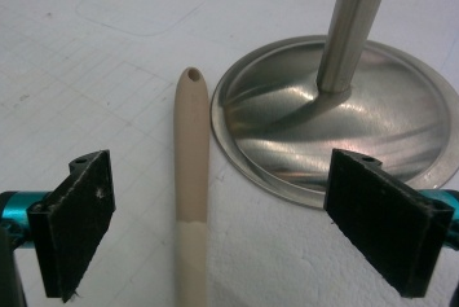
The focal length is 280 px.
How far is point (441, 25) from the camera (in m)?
0.207
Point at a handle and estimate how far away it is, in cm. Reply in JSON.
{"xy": [348, 29], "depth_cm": 13.3}
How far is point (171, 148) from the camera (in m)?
0.182
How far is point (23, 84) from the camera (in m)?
0.252
